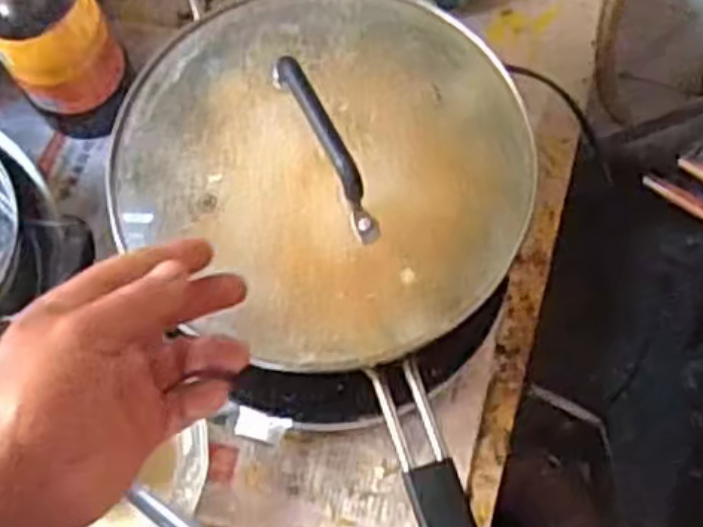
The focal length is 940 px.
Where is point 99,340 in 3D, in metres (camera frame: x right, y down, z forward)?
(-0.095, 0.029, 0.353)

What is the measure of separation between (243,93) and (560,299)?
818 mm

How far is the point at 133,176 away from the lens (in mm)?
585

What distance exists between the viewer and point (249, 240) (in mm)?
566

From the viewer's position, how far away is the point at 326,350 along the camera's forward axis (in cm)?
54.3

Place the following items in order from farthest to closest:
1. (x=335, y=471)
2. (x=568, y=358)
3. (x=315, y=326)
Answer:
(x=568, y=358) > (x=335, y=471) > (x=315, y=326)

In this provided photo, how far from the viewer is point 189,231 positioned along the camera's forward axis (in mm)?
566

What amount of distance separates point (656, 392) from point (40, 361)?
103.2 cm

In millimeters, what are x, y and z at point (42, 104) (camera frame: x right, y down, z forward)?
(-240, -123, 731)

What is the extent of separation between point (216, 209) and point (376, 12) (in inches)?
7.01

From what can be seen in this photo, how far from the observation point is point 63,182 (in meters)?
0.770

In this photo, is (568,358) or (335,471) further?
(568,358)

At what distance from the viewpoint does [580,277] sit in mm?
1300

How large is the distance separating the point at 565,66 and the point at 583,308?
1.697 ft

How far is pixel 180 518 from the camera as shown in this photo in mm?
617

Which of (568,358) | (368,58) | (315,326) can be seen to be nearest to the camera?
(315,326)

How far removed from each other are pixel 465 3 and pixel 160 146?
333 millimetres

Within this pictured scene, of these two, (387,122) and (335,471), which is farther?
(335,471)

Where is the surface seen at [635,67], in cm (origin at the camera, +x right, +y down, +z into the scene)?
(29.2, -20.2, 97.2)

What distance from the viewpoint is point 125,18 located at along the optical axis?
80.7 cm

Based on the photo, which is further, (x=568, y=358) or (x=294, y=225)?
(x=568, y=358)

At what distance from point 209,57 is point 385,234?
0.166 meters

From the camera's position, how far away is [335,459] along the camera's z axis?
2.230ft
